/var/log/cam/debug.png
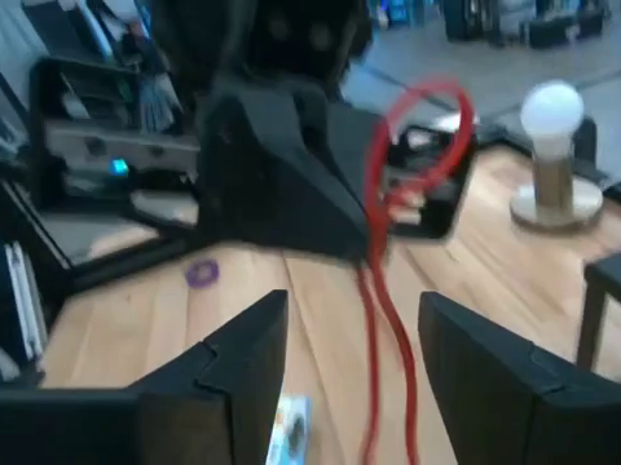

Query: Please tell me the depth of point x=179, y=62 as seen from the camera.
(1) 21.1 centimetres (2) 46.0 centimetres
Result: (1) 21.1 centimetres
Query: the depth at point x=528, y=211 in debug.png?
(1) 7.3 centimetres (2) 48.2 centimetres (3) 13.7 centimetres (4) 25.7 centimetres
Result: (2) 48.2 centimetres
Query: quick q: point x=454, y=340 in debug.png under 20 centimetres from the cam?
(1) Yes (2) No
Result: (1) Yes
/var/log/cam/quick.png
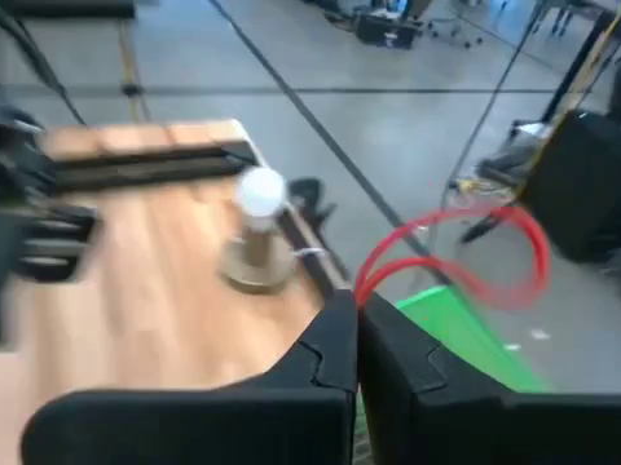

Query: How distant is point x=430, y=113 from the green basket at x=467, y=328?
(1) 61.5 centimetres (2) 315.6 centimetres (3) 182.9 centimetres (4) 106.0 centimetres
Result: (2) 315.6 centimetres
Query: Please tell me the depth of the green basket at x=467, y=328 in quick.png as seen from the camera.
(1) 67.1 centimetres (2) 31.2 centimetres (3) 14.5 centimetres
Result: (2) 31.2 centimetres
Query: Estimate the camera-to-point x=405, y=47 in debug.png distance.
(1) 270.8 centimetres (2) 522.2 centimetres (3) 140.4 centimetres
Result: (2) 522.2 centimetres
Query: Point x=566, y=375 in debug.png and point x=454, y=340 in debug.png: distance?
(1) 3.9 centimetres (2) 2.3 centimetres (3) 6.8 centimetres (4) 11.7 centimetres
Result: (2) 2.3 centimetres
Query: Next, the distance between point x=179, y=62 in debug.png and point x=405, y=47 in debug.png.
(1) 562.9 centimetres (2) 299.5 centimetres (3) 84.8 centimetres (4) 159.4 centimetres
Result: (1) 562.9 centimetres
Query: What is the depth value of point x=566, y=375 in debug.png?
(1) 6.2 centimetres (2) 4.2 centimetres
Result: (1) 6.2 centimetres
